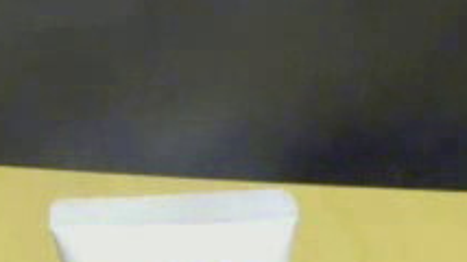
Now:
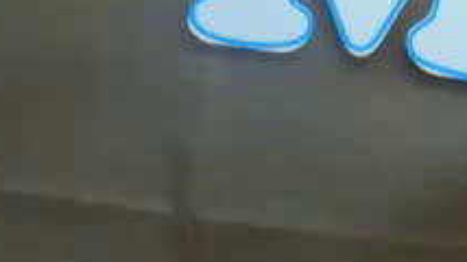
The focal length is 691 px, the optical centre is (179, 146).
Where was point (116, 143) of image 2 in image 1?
out of view
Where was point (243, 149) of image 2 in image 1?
out of view
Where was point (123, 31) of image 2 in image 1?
out of view
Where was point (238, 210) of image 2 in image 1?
out of view
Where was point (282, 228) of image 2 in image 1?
out of view
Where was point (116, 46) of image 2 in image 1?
out of view
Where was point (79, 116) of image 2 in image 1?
out of view
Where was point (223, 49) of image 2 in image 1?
out of view
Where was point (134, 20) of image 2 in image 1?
out of view
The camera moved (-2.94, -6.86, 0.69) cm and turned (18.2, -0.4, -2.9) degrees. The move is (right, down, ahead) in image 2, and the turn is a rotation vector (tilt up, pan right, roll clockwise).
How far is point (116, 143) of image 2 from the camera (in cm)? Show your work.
Same point in image 1: out of view, so can't triangulate
Estimated depth: about 76.1 cm
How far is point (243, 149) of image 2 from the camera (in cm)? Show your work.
Same point in image 1: out of view, so can't triangulate
Estimated depth: about 76.7 cm
